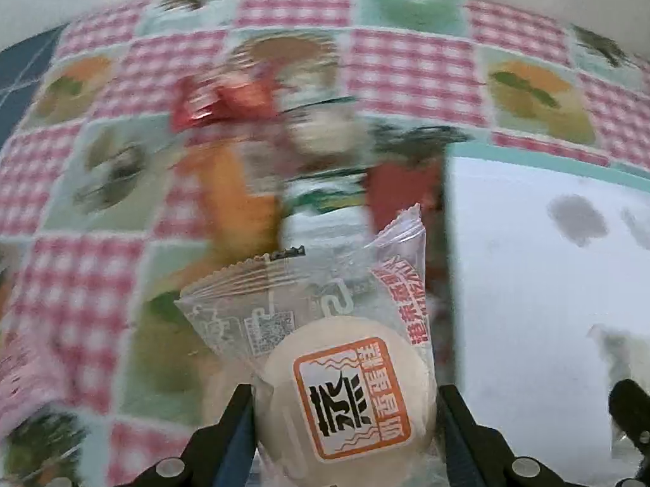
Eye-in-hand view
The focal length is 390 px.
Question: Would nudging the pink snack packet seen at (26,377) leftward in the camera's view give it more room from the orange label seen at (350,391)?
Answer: yes

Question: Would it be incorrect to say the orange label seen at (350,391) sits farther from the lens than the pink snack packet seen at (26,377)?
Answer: yes

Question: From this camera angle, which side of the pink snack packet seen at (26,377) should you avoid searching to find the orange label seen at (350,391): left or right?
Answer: left

